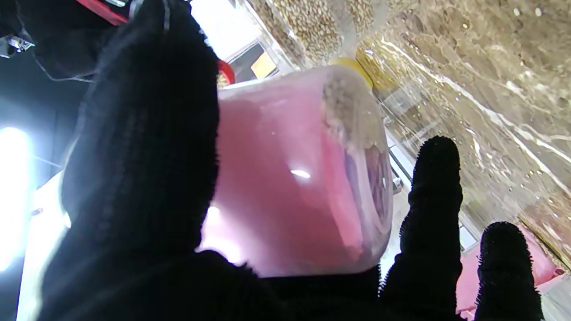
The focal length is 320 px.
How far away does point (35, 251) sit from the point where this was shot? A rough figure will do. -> About 0.98 m.
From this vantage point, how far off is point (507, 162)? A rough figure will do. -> About 0.20 m.
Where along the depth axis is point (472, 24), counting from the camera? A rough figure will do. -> About 0.14 m.
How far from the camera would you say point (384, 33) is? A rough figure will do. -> About 0.25 m.
